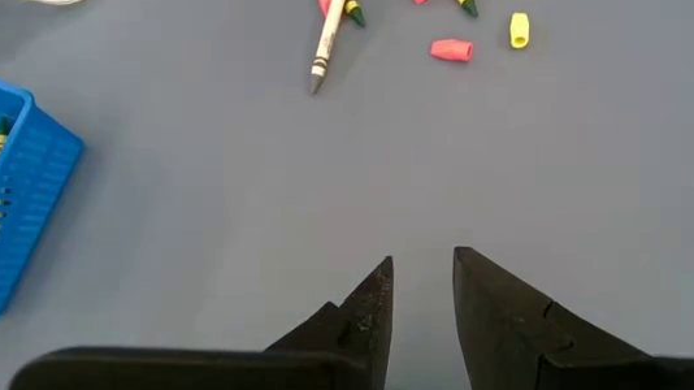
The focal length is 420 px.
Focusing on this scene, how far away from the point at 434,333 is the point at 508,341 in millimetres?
186

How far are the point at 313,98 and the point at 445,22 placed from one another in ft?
0.326

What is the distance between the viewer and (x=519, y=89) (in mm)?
257

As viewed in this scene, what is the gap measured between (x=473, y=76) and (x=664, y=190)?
0.435 ft

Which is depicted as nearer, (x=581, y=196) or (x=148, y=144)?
(x=581, y=196)

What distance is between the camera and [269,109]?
0.278 meters

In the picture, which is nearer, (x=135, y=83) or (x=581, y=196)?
(x=581, y=196)

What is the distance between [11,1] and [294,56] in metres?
0.218

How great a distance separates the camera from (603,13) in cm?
25.8

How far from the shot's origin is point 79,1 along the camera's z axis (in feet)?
1.025

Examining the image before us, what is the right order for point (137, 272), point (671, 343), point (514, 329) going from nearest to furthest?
point (514, 329), point (671, 343), point (137, 272)

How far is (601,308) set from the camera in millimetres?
230

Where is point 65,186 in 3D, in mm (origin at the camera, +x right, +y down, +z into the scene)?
(-185, -6, 288)

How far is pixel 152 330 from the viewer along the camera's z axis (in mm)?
264

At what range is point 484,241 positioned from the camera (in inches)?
9.65

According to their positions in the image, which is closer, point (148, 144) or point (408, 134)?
point (408, 134)

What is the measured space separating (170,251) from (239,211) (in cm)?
5.0

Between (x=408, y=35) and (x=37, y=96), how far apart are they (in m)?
0.259

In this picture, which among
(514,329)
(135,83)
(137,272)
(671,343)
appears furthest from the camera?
(135,83)

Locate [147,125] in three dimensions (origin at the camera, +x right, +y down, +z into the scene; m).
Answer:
(-0.132, -0.046, 0.288)

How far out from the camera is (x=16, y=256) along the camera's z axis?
0.269 metres

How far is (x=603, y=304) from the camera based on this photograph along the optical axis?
9.06 inches

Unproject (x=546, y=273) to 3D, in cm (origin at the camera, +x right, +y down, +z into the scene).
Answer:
(11.6, 4.6, 23.7)
